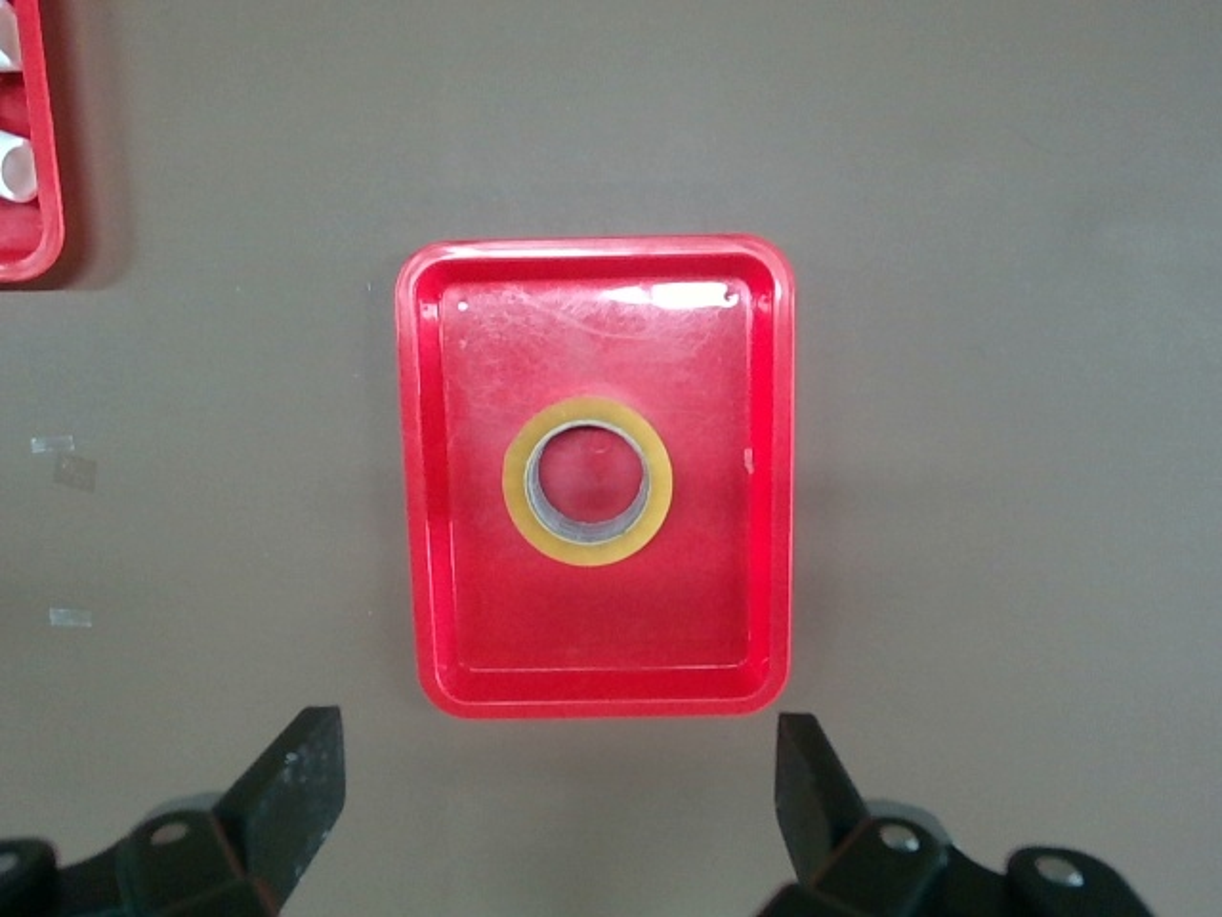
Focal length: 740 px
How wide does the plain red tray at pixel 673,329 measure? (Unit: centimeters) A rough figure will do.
26 centimeters

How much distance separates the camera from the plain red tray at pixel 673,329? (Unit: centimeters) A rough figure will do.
52 centimeters

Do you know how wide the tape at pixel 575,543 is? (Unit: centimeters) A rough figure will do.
11 centimeters

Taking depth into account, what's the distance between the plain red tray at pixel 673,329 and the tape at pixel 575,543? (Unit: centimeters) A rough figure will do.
16 centimeters

